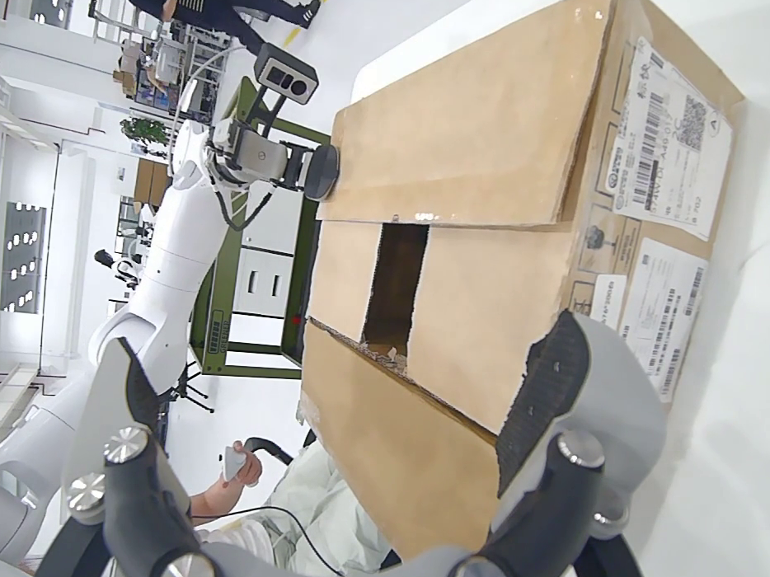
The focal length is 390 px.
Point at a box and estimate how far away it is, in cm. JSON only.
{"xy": [548, 167], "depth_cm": 19.1}
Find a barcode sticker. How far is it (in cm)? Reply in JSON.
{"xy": [669, 158], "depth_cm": 20.9}
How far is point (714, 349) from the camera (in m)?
0.253
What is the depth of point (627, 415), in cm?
7.6
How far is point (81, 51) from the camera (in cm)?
505.4
